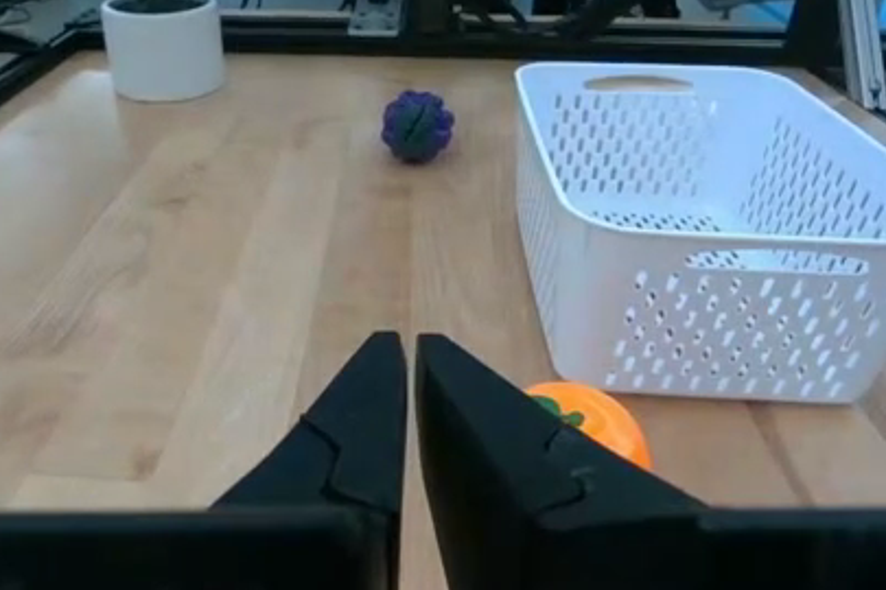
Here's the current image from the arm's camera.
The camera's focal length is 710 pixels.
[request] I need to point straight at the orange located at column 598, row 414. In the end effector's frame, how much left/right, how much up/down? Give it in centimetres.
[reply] 7.1 cm to the right; 7.5 cm down
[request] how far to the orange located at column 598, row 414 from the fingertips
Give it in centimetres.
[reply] approximately 14.5 cm
